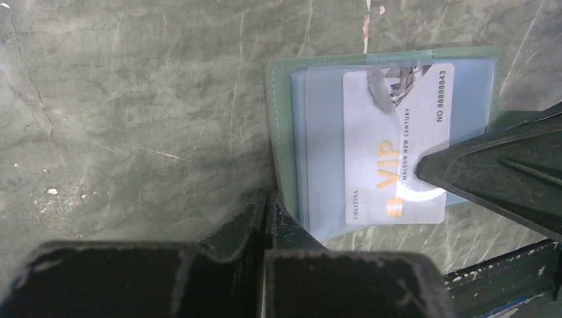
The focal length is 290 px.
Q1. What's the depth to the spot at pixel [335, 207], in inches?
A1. 6.1 in

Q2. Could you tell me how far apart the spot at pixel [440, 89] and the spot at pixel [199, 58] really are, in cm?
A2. 11.4 cm

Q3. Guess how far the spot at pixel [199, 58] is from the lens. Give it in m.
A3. 0.123 m

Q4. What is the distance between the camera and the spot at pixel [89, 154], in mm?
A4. 117 mm

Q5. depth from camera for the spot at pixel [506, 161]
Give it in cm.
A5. 13.3 cm

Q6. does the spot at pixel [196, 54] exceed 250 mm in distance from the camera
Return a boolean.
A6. false

